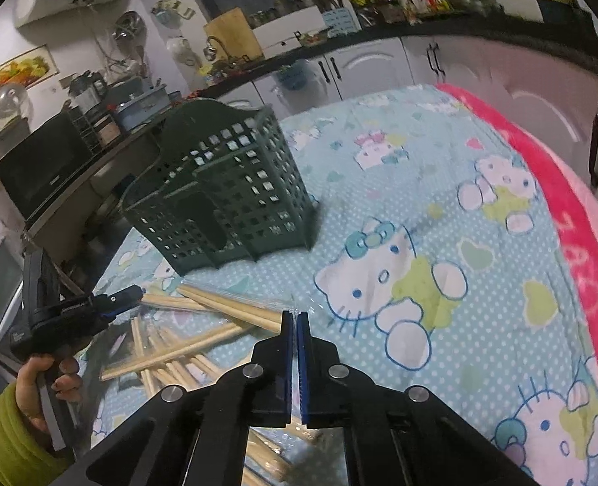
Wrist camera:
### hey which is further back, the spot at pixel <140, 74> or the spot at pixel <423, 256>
The spot at pixel <140, 74>

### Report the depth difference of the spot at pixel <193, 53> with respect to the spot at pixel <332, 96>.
238mm

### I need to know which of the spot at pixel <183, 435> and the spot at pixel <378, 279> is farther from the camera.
The spot at pixel <378, 279>

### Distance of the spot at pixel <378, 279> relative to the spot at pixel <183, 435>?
161mm

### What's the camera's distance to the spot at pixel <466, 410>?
94mm

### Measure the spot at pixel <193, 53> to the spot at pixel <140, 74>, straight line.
470mm

